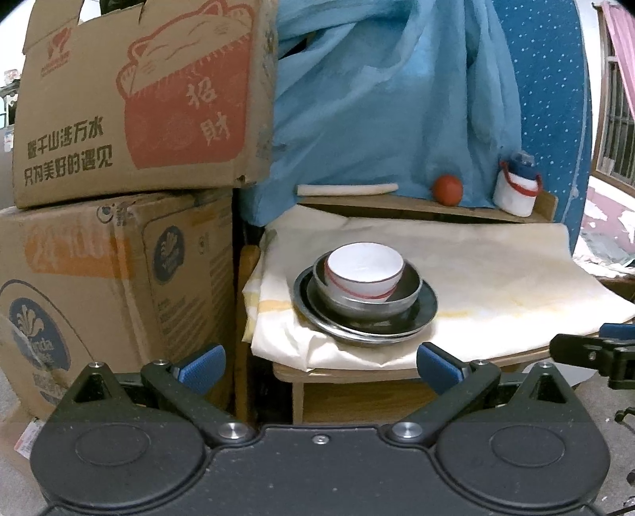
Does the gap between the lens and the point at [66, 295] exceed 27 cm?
no
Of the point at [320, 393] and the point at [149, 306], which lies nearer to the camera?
the point at [149, 306]
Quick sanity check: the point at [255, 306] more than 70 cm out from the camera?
no
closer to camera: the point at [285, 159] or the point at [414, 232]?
the point at [285, 159]
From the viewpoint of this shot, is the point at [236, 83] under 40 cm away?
yes
